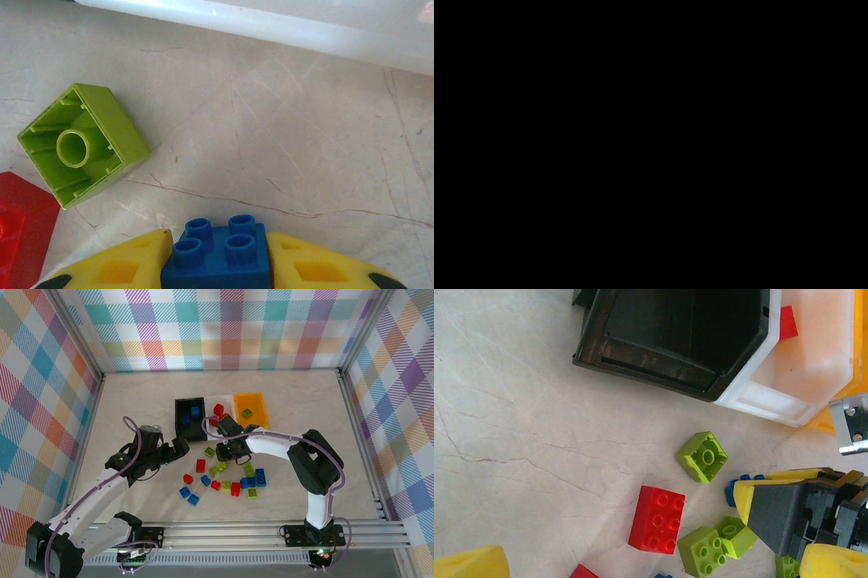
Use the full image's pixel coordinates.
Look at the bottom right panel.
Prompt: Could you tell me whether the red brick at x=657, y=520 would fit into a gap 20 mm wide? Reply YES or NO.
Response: NO

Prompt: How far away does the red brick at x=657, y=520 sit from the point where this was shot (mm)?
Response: 222 mm

